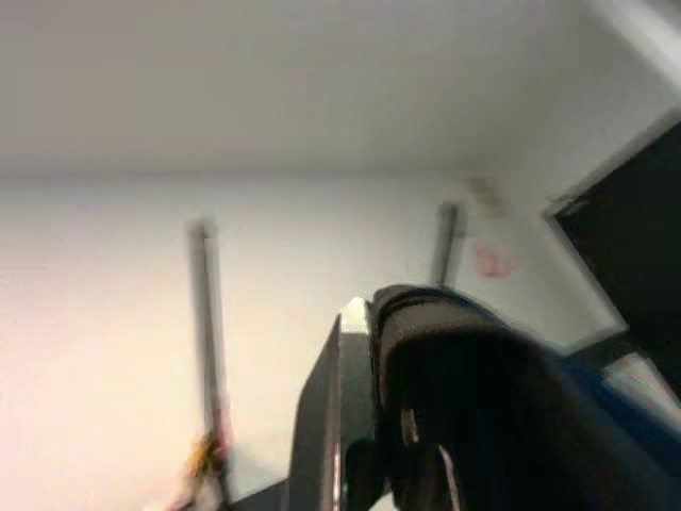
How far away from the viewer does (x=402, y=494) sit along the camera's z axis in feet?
0.222

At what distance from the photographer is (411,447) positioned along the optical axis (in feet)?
0.218

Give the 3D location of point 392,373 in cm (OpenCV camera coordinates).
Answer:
(0.8, 1.9, 7.0)

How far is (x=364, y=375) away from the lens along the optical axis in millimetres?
75

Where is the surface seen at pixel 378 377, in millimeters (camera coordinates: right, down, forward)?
(6, 21, 75)

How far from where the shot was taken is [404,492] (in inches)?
2.66

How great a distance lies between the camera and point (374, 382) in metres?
0.073

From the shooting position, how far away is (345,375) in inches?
2.93

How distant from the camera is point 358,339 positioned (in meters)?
0.083

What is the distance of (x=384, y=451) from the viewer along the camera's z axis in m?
0.066

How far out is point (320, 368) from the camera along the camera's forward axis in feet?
0.273
